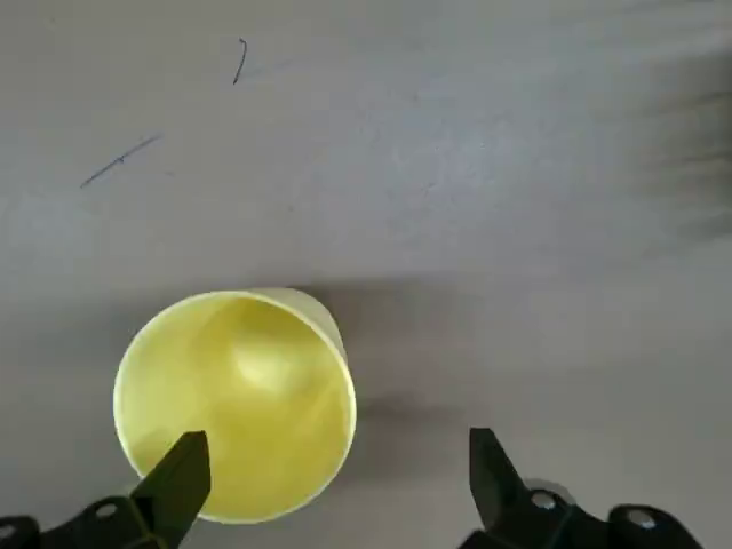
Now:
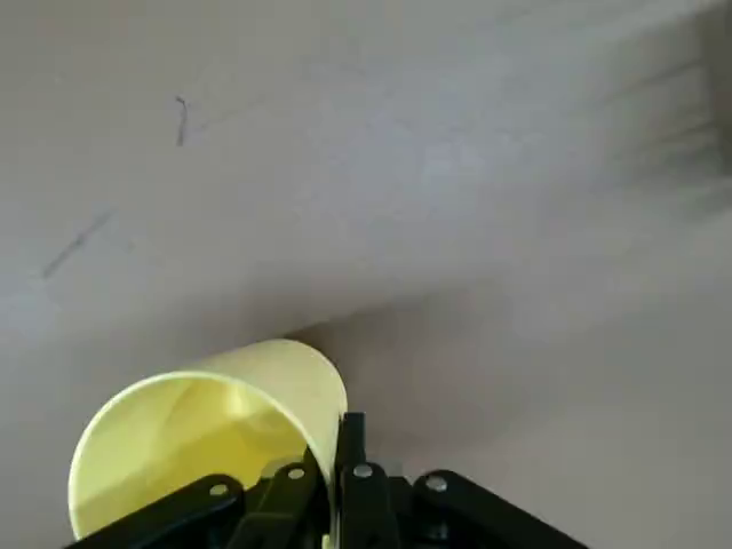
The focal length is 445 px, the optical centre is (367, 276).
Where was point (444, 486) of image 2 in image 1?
on the gripper
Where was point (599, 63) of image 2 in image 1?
[636, 79]
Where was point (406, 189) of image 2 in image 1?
[438, 164]
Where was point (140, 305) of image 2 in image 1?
[169, 230]
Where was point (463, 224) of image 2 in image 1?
[485, 207]
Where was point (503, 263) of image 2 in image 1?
[515, 249]
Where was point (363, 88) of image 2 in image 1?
[415, 63]
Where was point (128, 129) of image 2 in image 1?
[188, 62]
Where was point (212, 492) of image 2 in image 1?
on the gripper
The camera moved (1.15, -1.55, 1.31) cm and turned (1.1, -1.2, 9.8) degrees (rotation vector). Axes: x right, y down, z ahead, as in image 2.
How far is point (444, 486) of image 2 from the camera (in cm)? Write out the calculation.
Match in image 1: it moves with the camera, so can't triangulate
Estimated depth: about 10.1 cm
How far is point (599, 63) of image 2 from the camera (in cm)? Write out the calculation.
Match in image 1: (636, 79)
Lens distortion: small
Corrected for the turn = (636, 79) rotated by (-1.1, 1.2, -9.8) degrees = (609, 43)
Disparity in y = 43 - 63 = -20 px
Pixels from centre = 43 - 276 = -233 px
Depth = (focal length * move down - pixels from centre * move ahead) / disparity = (445 * (-1.55) - (-233) * 1.31) / (-20) = (-689.75 - (-305.23)) / (-20) = -384.52 / (-20) = 19.2 cm
